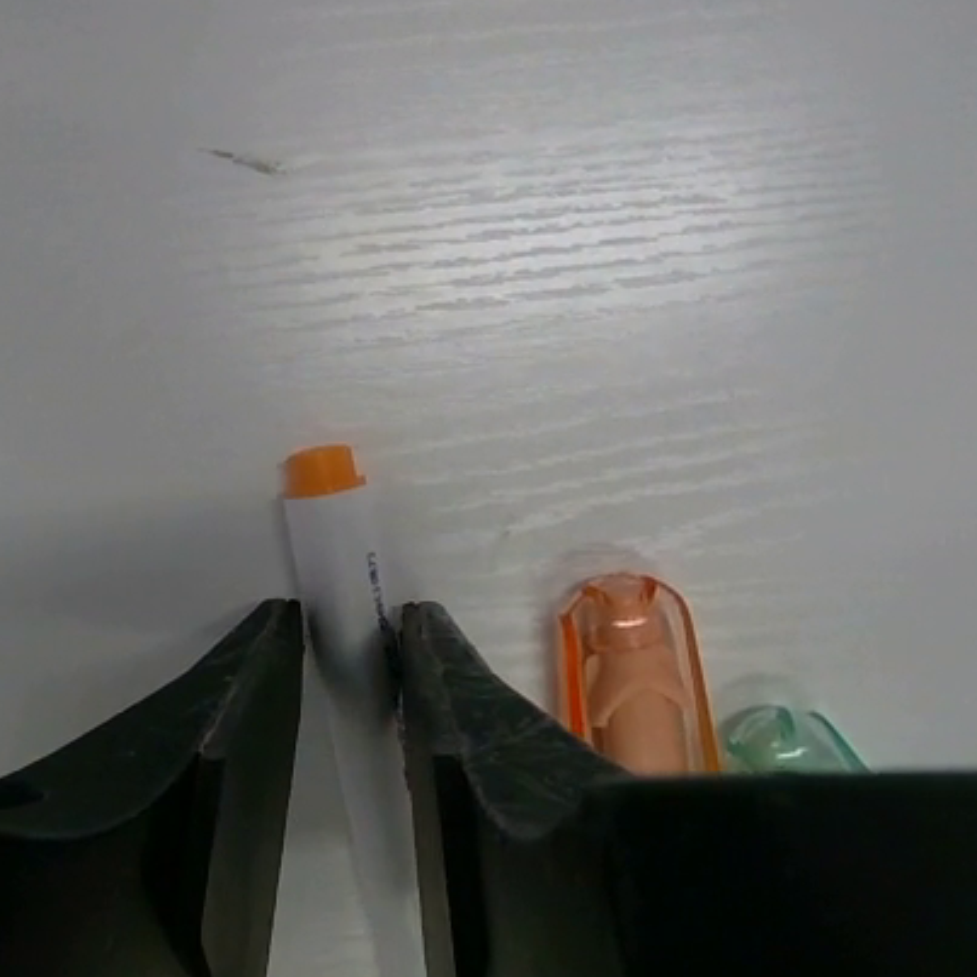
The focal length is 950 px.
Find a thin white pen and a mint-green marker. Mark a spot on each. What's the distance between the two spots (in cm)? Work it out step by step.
Thin white pen: at (333, 553), depth ≈ 14.8 cm
Mint-green marker: at (786, 743), depth ≈ 15.0 cm
Offset in the image plane ≈ 7.8 cm
Depth offset = 15.0 - 14.8 = 0.2 cm
Total distance = √(offset in the image plane² + depth offset²) = √(7.8² + 0.2²) = 7.8 cm
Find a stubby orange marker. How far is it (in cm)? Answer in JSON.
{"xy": [631, 682], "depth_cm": 14.5}
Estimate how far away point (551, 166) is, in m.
0.151
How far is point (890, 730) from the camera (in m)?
0.161
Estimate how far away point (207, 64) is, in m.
0.147
